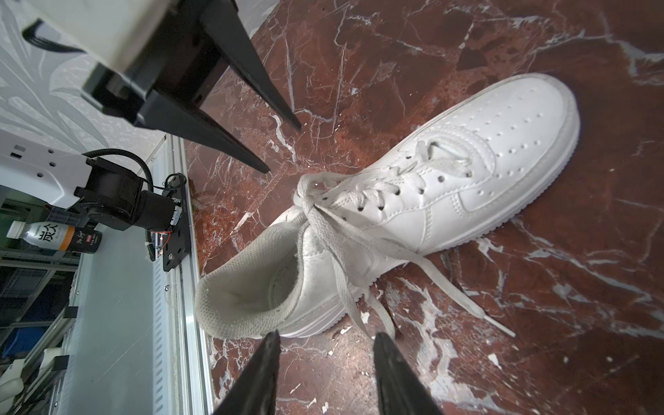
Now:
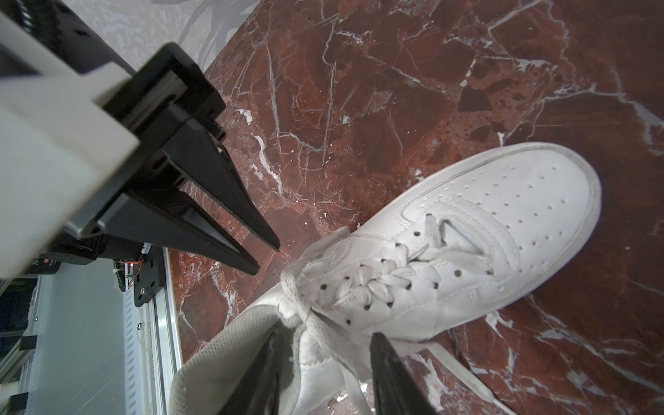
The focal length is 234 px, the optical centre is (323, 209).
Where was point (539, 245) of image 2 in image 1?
[515, 153]
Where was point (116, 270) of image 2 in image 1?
[148, 243]
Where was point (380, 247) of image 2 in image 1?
[376, 173]
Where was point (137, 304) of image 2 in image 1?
[165, 269]
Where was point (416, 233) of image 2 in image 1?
[408, 157]
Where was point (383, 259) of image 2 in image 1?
[377, 178]
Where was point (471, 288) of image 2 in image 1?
[453, 193]
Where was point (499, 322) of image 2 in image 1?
[490, 248]
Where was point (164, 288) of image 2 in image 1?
[189, 255]
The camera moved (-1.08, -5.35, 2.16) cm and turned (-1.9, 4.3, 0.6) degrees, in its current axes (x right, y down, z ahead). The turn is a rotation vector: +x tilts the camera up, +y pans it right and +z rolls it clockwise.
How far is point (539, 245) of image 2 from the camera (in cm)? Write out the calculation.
Same point in image 1: (515, 153)
Lens distortion: small
With the camera's turn undone = (515, 153) rotated by (1.9, -4.3, -0.6) degrees = (488, 146)
Parallax in y = 146 - 245 = -99 px
Pixels from centre = 146 - 209 = -63 px
Depth = (focal length * move down - pixels from centre * move ahead) / parallax = (234 * (-5.35) - (-63) * 2.16) / (-99) = (-1251.9 - (-136.08)) / (-99) = -1115.82 / (-99) = 11.3 cm
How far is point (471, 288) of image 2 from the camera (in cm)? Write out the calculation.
Same point in image 1: (453, 193)
Lens distortion: small
With the camera's turn undone = (453, 193) rotated by (1.9, -4.3, -0.6) degrees = (431, 185)
Parallax in y = 185 - 288 = -103 px
Pixels from centre = 185 - 209 = -24 px
Depth = (focal length * move down - pixels from centre * move ahead) / parallax = (234 * (-5.35) - (-24) * 2.16) / (-103) = (-1251.9 - (-51.84)) / (-103) = -1200.06 / (-103) = 11.7 cm
